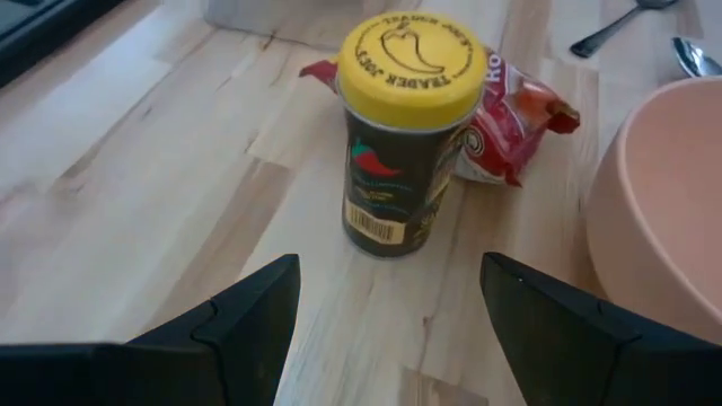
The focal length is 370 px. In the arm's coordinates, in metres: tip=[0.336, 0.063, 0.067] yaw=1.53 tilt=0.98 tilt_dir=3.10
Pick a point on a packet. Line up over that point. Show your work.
Packet: at (522, 111)
Going straight down, the gripper lands at: (384, 343)
Gap right in the image ~ 0.079 m
Gap up in the image ~ 0.115 m
Image right, in the arm's axes = (cos(yaw), sin(yaw)) = (cos(1.53), sin(1.53)) = (0.041, 0.999)
Image up, in the arm's axes = (-sin(yaw), cos(yaw)) = (-0.999, 0.041)
Move = gap right * image right + gap up * image up = 0.079 * (0.041, 0.999) + 0.115 * (-0.999, 0.041) = (-0.112, 0.084) m
Target = tip + move = (0.336, 0.063) + (-0.112, 0.084) = (0.224, 0.147) m
Length of the move = sqrt((-0.112)**2 + 0.084**2) = 0.140 m
Lined up before moving (within 0.02 m)? 0.140 >= 0.02, so no
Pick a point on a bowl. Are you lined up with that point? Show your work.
Bowl: at (656, 195)
Going straight down, the gripper lands at: (384, 343)
Gap right in the image ~ 0.150 m
Gap up in the image ~ 0.072 m
Image right, in the arm's axes = (cos(yaw), sin(yaw)) = (cos(1.53), sin(1.53)) = (0.041, 0.999)
Image up, in the arm's axes = (-sin(yaw), cos(yaw)) = (-0.999, 0.041)
Move = gap right * image right + gap up * image up = 0.150 * (0.041, 0.999) + 0.072 * (-0.999, 0.041) = (-0.066, 0.153) m
Target = tip + move = (0.336, 0.063) + (-0.066, 0.153) = (0.270, 0.216) m
Length of the move = sqrt((-0.066)**2 + 0.153**2) = 0.167 m
Lined up (within 0.02 m)? 0.167 >= 0.02, so no
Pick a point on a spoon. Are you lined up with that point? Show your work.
Spoon: at (588, 45)
Going straight down, the gripper lands at: (384, 343)
Gap right in the image ~ 0.178 m
Gap up in the image ~ 0.239 m
Image right, in the arm's axes = (cos(yaw), sin(yaw)) = (cos(1.53), sin(1.53)) = (0.041, 0.999)
Image up, in the arm's axes = (-sin(yaw), cos(yaw)) = (-0.999, 0.041)
Move = gap right * image right + gap up * image up = 0.178 * (0.041, 0.999) + 0.239 * (-0.999, 0.041) = (-0.231, 0.188) m
Target = tip + move = (0.336, 0.063) + (-0.231, 0.188) = (0.105, 0.251) m
Length of the move = sqrt((-0.231)**2 + 0.188**2) = 0.298 m
Lined up (within 0.02 m)? 0.298 >= 0.02, so no
